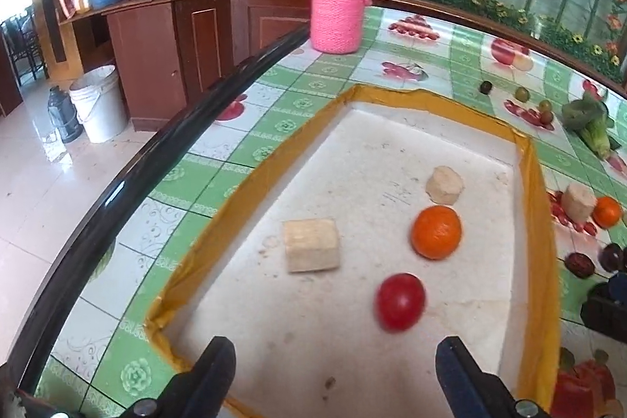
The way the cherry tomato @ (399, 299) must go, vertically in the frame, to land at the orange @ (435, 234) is up.
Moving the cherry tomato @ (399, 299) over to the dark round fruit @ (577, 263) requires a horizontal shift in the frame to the right.
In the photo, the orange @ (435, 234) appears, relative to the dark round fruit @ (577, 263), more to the left.
